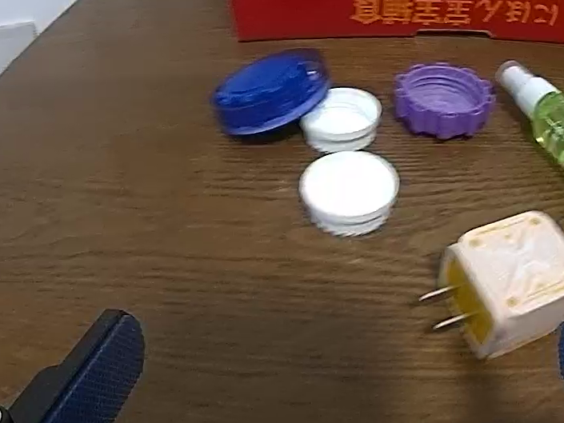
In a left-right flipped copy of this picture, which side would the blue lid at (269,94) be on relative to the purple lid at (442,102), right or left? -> right
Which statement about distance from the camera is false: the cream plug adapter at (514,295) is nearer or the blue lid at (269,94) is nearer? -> the blue lid is nearer
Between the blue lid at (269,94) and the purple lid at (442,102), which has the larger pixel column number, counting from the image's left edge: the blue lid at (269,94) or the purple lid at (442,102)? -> the purple lid
